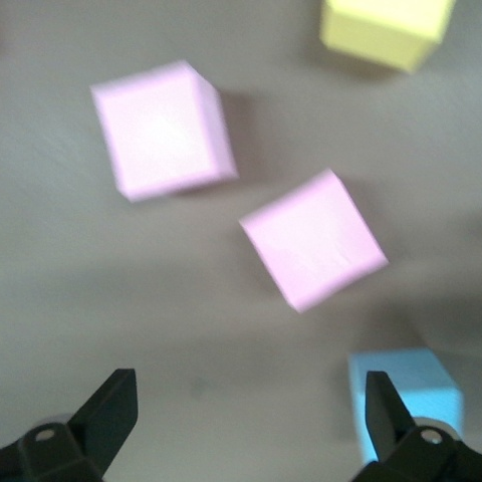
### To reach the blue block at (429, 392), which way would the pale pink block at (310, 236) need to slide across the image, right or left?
right

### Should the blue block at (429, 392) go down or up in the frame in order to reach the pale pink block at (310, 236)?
up

